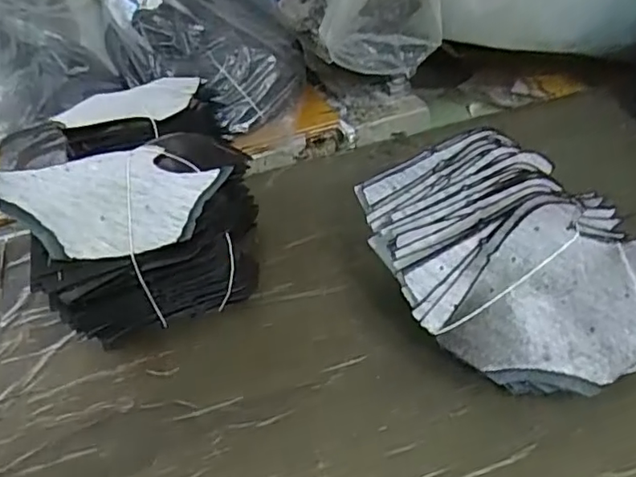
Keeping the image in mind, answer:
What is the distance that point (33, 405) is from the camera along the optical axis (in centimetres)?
35.8

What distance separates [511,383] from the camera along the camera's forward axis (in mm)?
334

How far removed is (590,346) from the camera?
324 mm

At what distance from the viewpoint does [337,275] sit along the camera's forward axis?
0.437m

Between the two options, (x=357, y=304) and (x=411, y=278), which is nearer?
(x=411, y=278)

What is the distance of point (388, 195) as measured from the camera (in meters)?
0.416

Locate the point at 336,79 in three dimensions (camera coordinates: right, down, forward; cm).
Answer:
(2.4, -20.7, 75.9)

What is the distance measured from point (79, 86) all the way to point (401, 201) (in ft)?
1.192

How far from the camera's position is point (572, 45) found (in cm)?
57.1

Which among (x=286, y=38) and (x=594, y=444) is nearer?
(x=594, y=444)

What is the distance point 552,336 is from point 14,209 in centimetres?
31.3

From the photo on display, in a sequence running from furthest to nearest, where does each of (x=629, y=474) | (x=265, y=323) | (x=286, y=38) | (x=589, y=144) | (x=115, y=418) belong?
1. (x=286, y=38)
2. (x=589, y=144)
3. (x=265, y=323)
4. (x=115, y=418)
5. (x=629, y=474)

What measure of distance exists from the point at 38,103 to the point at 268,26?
25.9 cm

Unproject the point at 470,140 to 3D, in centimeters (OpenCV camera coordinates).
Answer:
(10.4, -6.7, 40.1)

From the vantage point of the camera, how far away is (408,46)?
559 mm

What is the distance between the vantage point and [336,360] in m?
0.374

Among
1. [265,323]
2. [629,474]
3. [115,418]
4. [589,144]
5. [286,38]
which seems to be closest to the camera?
[629,474]

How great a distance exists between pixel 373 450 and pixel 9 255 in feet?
1.098

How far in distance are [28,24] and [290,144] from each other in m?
0.288

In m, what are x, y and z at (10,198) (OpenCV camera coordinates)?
(-0.180, -0.023, 0.338)

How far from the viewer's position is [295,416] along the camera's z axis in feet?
1.131

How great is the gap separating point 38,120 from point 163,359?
1.048ft
